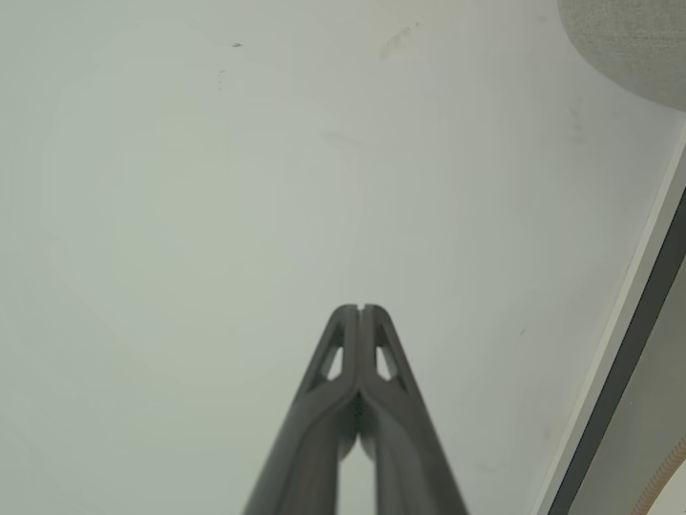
Hey, which is nearer the camera, point (497, 132) or point (481, 309)?
Point (497, 132).
Where along the depth axis is point (30, 183), counting from the camera? Give it in inches.
21.6 inches.
What's the range from the camera to point (308, 264)? Give it in inches.
23.8 inches.
Do you think point (97, 299) or point (25, 511) is closer to the camera?
Point (97, 299).
